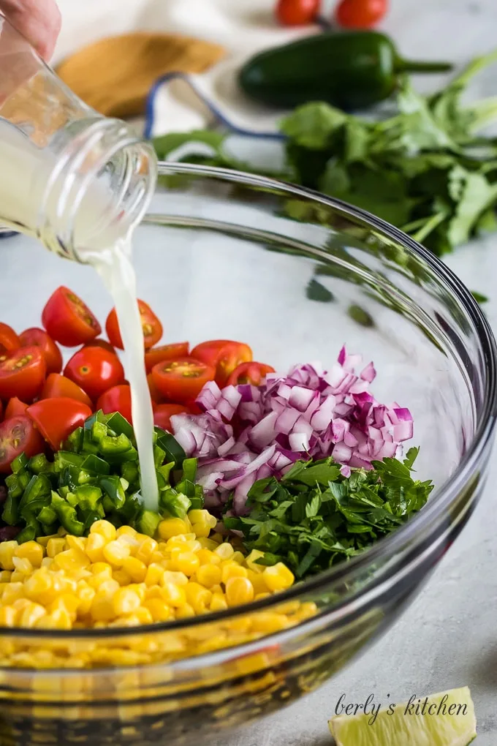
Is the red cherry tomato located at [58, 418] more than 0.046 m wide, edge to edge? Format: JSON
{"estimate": false}
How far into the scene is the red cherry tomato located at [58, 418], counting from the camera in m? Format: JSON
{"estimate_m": 0.546}
